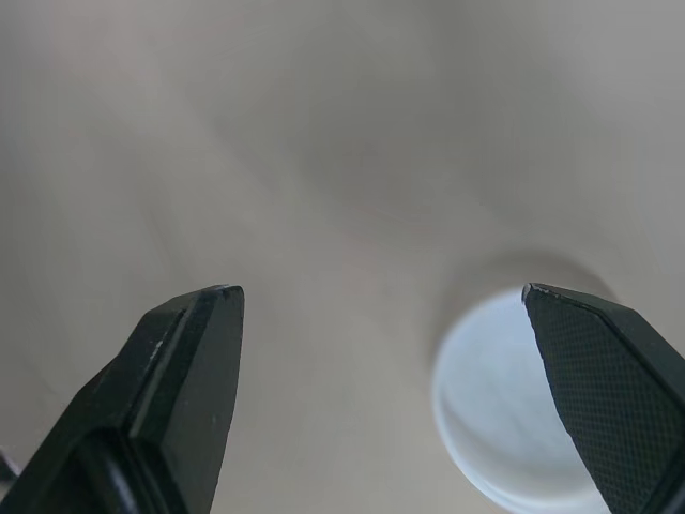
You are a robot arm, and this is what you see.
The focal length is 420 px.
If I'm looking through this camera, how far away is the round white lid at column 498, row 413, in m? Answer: 0.133 m
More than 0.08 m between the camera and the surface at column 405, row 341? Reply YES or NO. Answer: YES
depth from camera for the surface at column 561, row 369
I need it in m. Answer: 0.086 m
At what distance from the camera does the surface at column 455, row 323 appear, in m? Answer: 0.140 m
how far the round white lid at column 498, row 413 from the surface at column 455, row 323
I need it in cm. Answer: 3.1 cm
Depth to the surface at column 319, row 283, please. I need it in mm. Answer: 146 mm
